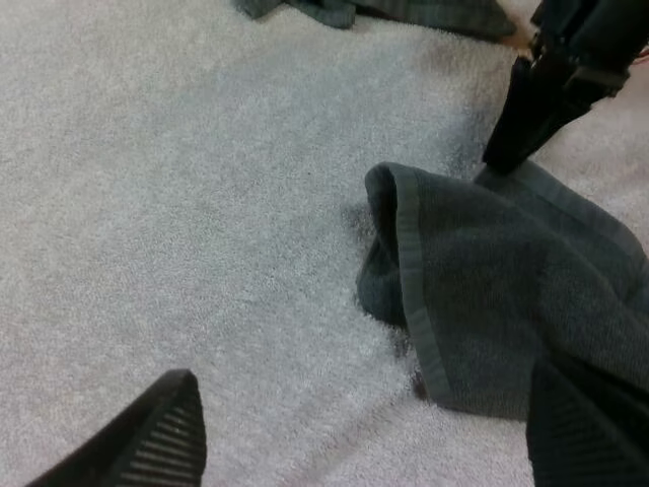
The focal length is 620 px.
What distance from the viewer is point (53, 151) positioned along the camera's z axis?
17.73 inches

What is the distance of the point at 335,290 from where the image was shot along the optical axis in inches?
16.66

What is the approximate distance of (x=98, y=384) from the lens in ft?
1.23

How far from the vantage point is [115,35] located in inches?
20.15

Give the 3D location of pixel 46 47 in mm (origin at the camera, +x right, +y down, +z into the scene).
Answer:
(-232, -166, 497)

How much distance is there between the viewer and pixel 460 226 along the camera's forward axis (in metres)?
0.41

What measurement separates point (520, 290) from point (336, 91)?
0.744 feet

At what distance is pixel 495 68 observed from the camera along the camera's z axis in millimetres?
548

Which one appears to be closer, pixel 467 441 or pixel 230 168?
pixel 467 441

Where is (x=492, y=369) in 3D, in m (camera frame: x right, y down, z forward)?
(0.097, 0.072, 0.386)

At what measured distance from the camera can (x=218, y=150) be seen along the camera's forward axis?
469mm

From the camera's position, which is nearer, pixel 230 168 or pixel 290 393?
pixel 290 393

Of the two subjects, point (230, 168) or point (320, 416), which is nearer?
point (320, 416)

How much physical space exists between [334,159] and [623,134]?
0.25 m

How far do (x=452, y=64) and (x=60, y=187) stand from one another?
1.103ft

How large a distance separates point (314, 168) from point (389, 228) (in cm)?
8.9

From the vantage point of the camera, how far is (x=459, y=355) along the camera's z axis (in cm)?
38.8

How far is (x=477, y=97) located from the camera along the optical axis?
1.732ft

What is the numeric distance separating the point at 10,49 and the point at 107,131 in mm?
115

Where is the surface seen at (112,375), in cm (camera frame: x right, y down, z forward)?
(-13.6, 7.4, 37.8)

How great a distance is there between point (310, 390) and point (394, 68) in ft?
0.96
